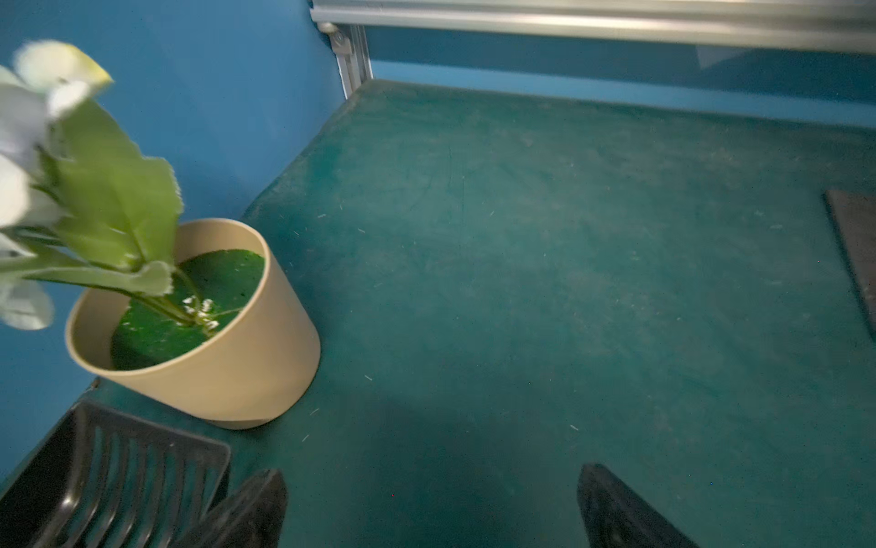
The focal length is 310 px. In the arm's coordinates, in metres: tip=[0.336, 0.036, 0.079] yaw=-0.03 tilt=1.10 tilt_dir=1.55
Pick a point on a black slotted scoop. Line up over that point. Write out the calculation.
Black slotted scoop: at (108, 478)
Where the gripper would land: (437, 493)
Gap right in the picture ≈ -0.163 m
Gap up in the picture ≈ 0.006 m
Picture right, in the arm's axes = (cos(yaw), sin(yaw)) = (cos(-0.03), sin(-0.03)) = (1.000, -0.030)
Picture up, in the arm's axes = (-sin(yaw), cos(yaw)) = (0.030, 1.000)
Move = gap right × picture right + gap up × picture up = -0.163 × (1.000, -0.030) + 0.006 × (0.030, 1.000) = (-0.163, 0.011) m
Goal = tip + move = (0.336, 0.036) + (-0.163, 0.011) = (0.173, 0.047) m
Distance to move = √((-0.163)² + 0.011²) = 0.163 m
Lined up already (within 0.02 m)? 0.163 ≥ 0.02, so no
